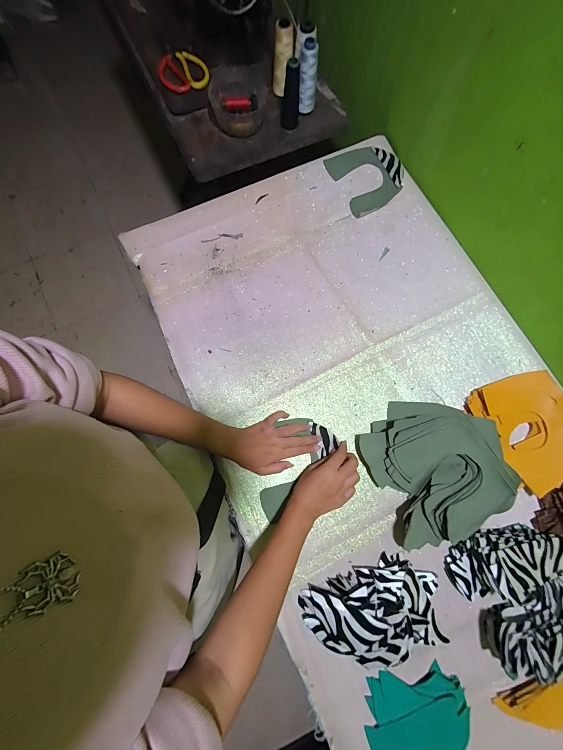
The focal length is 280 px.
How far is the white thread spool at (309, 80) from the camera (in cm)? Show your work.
Opposite edges: (309, 36), (306, 114)
Actual size ~ 16.5 cm
Apparent size = sqrt((309 - 306)**2 + (114 - 36)**2) = 78 px
Depth = focal length * actual size / apparent size = 280 * 16.5 / 78 = 59.2 cm
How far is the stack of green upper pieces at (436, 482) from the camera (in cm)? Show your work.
Opposite edges: (393, 401), (456, 543)
Actual size ~ 24.9 cm
Apparent size = sqrt((456 - 393)**2 + (543 - 401)**2) = 155 px
Depth = focal length * actual size / apparent size = 280 * 24.9 / 155 = 45.0 cm
